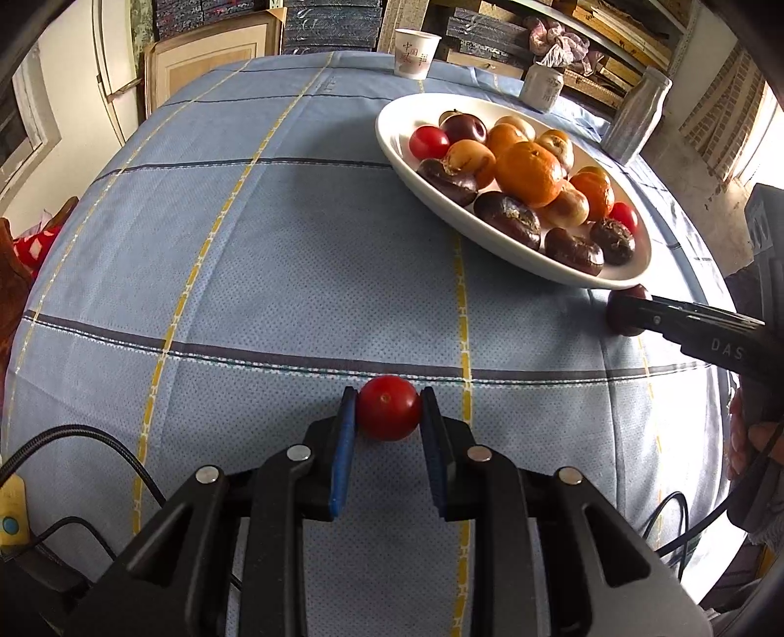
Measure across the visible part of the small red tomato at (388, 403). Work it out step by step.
Real size ~ 2.6 cm
Endpoints: (388, 375), (388, 440)
Size in pixels = 440 - 375 = 65 px
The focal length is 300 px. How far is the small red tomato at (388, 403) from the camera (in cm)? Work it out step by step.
Depth = focal length * real size / size in pixels = 300 * 2.6 / 65 = 12.0 cm
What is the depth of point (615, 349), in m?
0.166
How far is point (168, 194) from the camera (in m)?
0.176
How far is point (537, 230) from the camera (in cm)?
16.1
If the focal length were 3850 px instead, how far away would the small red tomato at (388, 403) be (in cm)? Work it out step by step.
Depth = focal length * real size / size in pixels = 3850 * 2.6 / 65 = 154.0 cm
